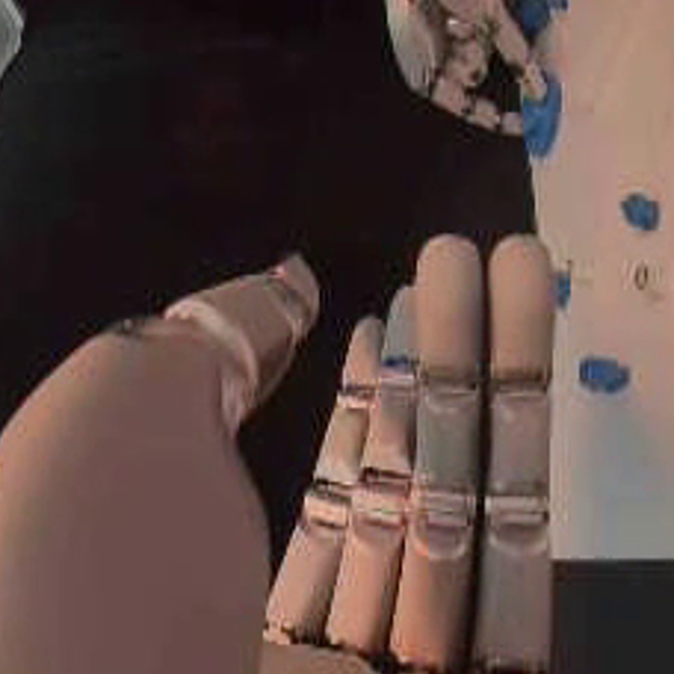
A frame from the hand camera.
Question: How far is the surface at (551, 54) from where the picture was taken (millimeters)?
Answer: Looks like 318 mm.

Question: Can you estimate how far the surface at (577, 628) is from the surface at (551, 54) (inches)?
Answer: That's roughly 14.4 in.

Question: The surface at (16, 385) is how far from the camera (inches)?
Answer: The depth is 26.7 in.

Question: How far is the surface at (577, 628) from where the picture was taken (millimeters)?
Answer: Estimated at 201 mm.

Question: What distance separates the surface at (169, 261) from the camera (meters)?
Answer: It's 0.774 m away.

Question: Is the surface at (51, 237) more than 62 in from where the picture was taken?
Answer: Nope.

